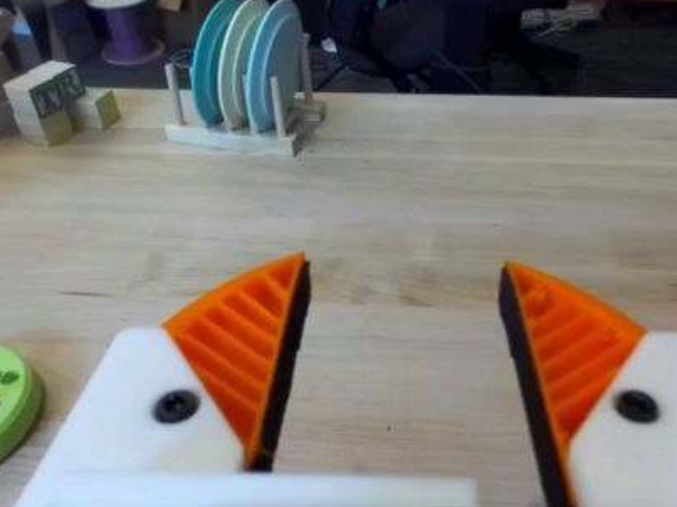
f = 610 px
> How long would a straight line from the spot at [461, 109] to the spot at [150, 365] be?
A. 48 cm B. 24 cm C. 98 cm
A
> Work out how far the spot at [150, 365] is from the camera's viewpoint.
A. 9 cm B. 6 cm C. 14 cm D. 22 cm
C
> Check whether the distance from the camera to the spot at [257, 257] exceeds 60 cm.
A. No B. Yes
A
